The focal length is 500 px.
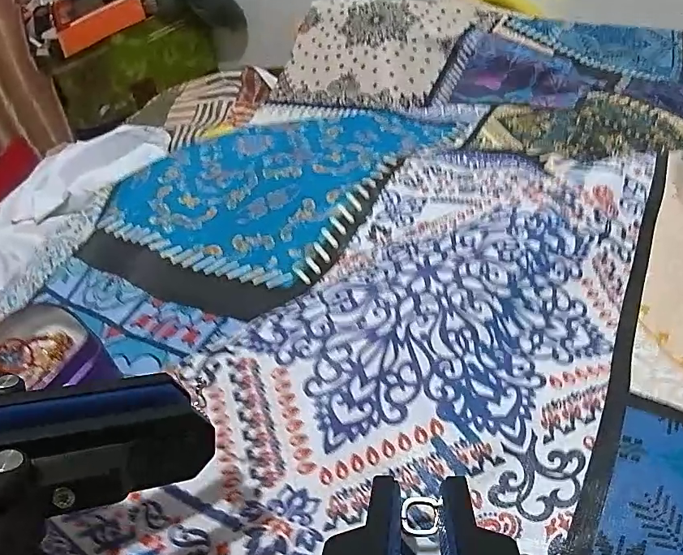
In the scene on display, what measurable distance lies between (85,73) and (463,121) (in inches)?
59.98

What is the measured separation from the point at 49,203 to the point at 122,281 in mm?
590

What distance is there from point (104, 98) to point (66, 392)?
1728mm

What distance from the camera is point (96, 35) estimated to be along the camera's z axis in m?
1.31

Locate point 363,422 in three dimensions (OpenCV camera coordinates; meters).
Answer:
(0.006, 0.044, 0.148)

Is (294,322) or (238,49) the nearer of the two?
(294,322)

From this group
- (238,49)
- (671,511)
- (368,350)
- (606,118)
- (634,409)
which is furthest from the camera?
(238,49)

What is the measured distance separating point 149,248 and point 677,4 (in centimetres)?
140.0

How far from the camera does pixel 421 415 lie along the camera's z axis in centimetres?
14.4

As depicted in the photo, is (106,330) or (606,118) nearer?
(106,330)

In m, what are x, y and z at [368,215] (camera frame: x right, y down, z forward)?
(0.015, -0.037, 0.297)

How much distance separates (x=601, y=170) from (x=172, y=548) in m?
0.24

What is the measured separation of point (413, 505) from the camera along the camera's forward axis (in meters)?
0.12

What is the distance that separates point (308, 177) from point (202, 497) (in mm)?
242

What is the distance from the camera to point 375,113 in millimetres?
457

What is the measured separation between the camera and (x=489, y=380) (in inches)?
5.88

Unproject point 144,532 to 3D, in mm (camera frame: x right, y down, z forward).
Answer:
(-61, 72, 127)

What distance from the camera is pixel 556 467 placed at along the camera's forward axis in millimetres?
123

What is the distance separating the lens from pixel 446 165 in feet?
1.02

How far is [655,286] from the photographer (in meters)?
0.18

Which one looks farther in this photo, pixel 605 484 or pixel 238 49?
pixel 238 49

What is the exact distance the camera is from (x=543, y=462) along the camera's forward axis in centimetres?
12.5

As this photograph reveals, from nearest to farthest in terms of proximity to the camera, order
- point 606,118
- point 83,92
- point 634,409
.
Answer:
1. point 634,409
2. point 606,118
3. point 83,92
